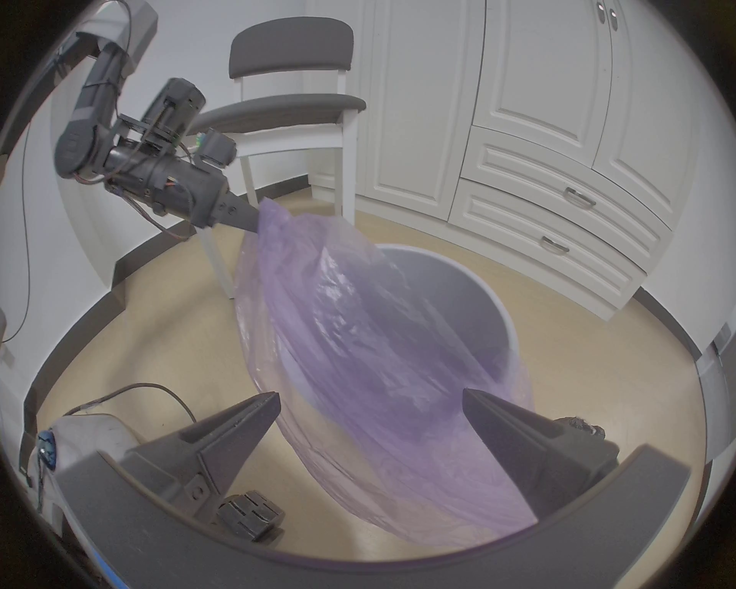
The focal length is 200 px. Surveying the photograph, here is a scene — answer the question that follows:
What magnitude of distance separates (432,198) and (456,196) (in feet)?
0.312

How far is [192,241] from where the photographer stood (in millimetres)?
744

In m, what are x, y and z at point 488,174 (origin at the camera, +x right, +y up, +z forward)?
(0.395, 0.395, 0.528)

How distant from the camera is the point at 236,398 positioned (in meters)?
0.312

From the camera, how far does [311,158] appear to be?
3.015 ft

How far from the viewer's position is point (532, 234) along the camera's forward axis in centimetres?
54.5

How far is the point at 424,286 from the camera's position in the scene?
272 millimetres

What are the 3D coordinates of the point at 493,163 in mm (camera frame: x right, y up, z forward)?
(401, 418, 498)

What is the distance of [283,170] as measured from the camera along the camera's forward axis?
3.444 ft

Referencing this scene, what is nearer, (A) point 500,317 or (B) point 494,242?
(A) point 500,317

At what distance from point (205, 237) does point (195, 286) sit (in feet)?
0.904

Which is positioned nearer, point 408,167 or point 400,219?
point 408,167

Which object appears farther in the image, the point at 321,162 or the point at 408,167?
the point at 321,162

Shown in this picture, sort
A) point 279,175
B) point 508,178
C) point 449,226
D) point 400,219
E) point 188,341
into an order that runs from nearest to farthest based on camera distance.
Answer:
point 188,341
point 508,178
point 449,226
point 400,219
point 279,175

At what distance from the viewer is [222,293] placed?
0.508 meters

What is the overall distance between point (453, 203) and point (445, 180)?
0.092 metres

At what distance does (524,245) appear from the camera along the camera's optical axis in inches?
23.03

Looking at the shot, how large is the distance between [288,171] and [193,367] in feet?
3.913

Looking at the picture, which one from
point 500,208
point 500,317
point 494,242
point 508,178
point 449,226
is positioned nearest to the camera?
point 500,317

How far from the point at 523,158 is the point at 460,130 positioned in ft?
0.708

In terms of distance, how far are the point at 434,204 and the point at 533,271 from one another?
1.512 feet

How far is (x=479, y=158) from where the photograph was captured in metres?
0.513

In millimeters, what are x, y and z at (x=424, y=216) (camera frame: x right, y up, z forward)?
(238, 326, 775)
